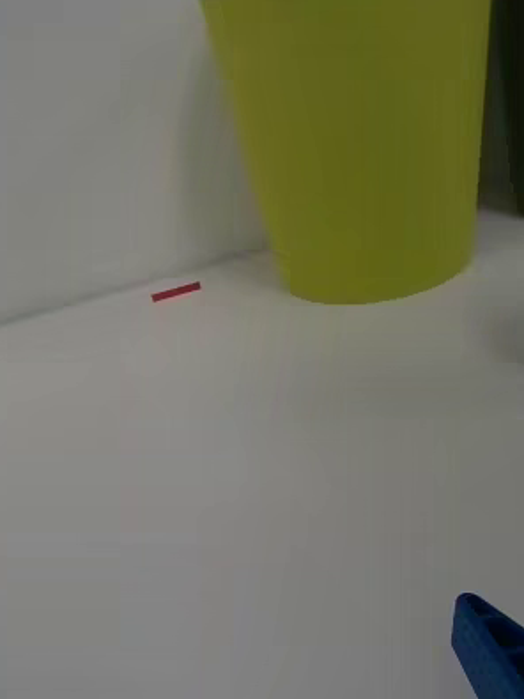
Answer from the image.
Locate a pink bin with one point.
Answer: I don't see a pink bin.
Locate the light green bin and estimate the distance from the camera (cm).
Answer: (367,121), 47.0 cm
